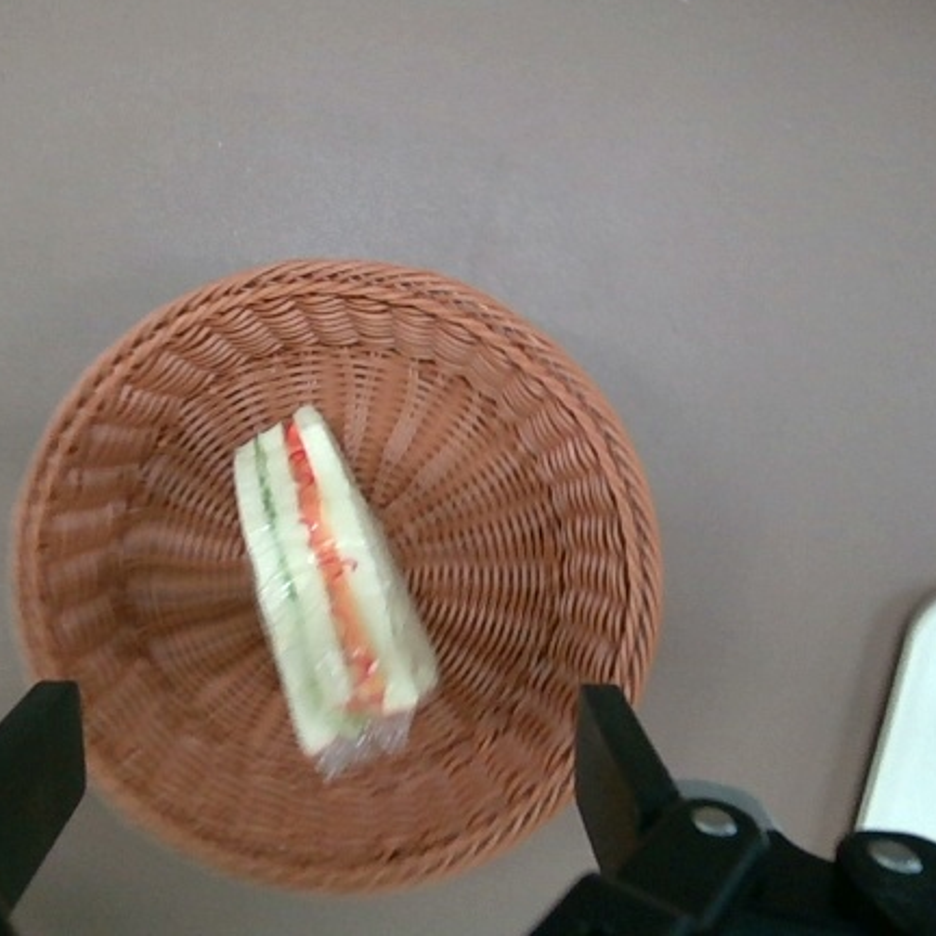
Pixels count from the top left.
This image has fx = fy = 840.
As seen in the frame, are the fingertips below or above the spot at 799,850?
above

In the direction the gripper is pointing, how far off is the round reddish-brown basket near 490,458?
around 25.1 cm

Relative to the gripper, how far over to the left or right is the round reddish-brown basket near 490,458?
right by 5.9 cm

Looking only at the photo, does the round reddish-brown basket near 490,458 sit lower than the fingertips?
no

